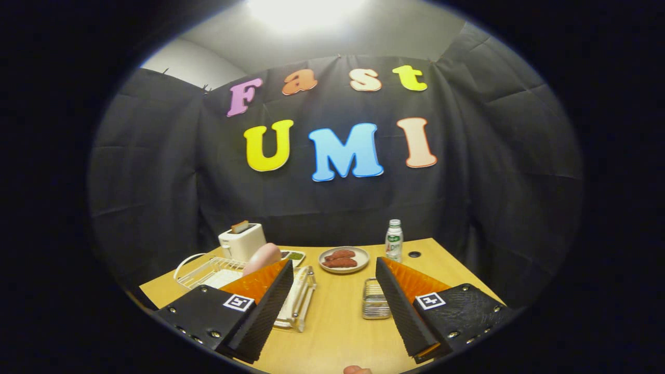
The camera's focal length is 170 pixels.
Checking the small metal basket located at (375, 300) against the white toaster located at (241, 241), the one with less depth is the small metal basket.
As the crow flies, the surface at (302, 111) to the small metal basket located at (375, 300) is 95.8 cm.
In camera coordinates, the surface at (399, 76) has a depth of 72.0 cm.
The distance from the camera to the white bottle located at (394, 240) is 51.6 cm.
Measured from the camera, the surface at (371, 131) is 77.6 cm away.
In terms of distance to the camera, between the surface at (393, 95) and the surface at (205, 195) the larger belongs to the surface at (205, 195).
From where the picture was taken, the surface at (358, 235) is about 81.4 cm away.
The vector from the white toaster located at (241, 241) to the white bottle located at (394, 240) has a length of 55.0 cm.
